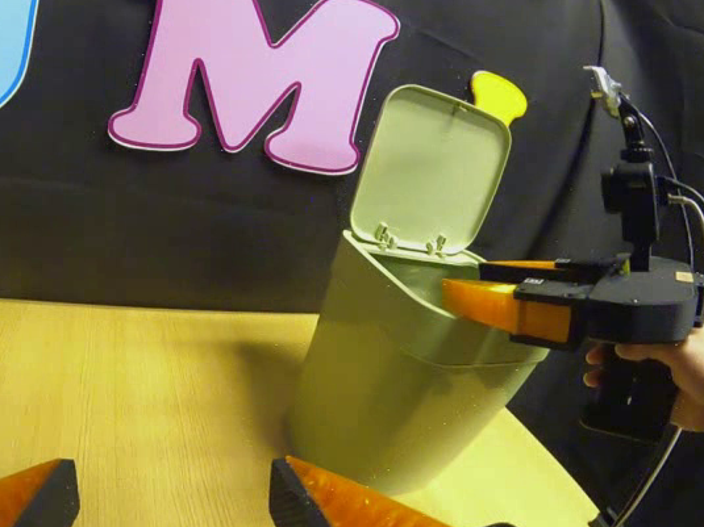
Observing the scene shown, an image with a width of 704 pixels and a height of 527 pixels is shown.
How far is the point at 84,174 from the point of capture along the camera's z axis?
41.9 centimetres

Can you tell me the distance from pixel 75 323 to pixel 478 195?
61.5 centimetres

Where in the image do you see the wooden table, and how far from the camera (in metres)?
(91, 413), 0.387 metres

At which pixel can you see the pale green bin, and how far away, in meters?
[392,400], 0.352 meters

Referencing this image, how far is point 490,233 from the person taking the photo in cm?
82.3

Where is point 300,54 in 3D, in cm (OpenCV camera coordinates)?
(-3.7, -28.8, 46.2)

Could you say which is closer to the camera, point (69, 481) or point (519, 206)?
point (69, 481)

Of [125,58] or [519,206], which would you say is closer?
[125,58]

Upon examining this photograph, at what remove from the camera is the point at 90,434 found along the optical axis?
0.358m

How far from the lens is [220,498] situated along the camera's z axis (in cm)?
35.5

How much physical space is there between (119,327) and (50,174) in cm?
29.6

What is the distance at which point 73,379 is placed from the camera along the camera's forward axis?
1.388ft

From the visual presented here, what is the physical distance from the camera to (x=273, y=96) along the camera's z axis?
47.6cm

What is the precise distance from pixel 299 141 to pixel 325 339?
0.282 m

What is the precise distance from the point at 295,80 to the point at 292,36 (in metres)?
0.065

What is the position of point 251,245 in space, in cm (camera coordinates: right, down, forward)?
(-14.5, -3.1, 60.3)

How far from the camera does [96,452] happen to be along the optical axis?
1.112 ft

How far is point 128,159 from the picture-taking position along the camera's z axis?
43.8 cm

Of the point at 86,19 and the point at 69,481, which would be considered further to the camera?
the point at 86,19
